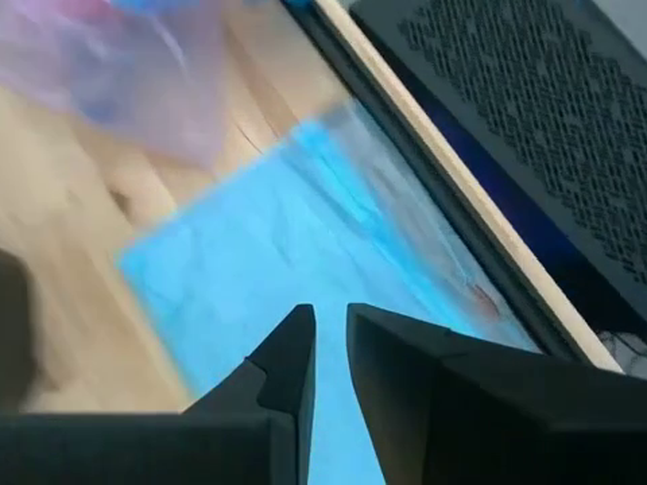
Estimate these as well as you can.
Between the surface at [259, 325] and the surface at [542, 259], the more distant from the lens is the surface at [542, 259].
The camera is separated from the surface at [396, 307] by 36.4 cm.
Relative to the camera, the light blue bag at [299, 231] sits at a depth of 37.4 cm.
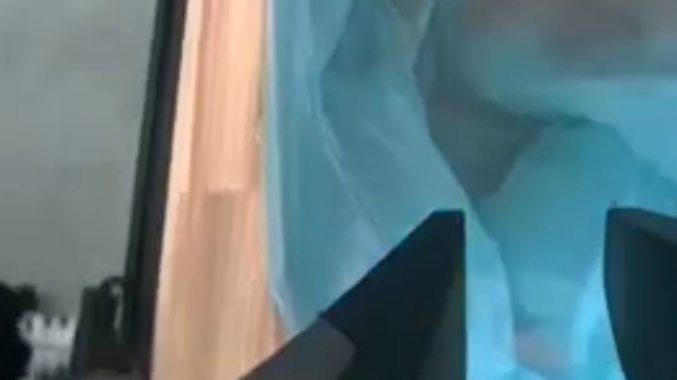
Between the surface at [121, 19] and the surface at [162, 225], the more distant from the lens is the surface at [121, 19].
The camera is separated from the surface at [113, 68] by 144.8 cm.
Relative to the camera, the surface at [634, 305] sits at a depth of 9.0 cm.
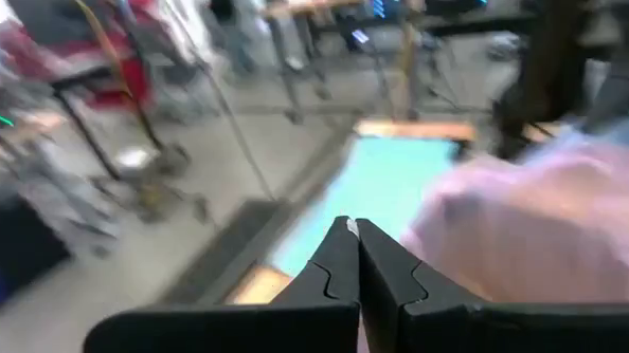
Between the surface at [259, 279] and the surface at [91, 172], the more distant from the lens is the surface at [91, 172].
The camera is separated from the surface at [269, 10] by 279.5 cm.
Relative to the camera, the surface at [277, 30] sits at a depth of 306.8 cm.
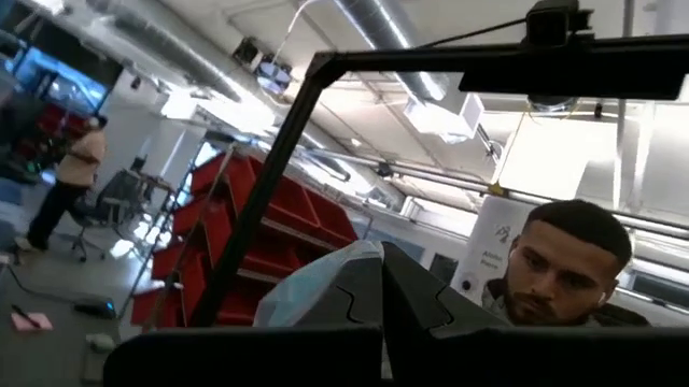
Between the surface at [524, 109] and the surface at [411, 314], the more distant from the lens is the surface at [524, 109].
The camera is separated from the surface at [474, 106] by 272.0 cm.
Relative to the camera, the surface at [282, 210] sits at a depth of 211.7 cm.
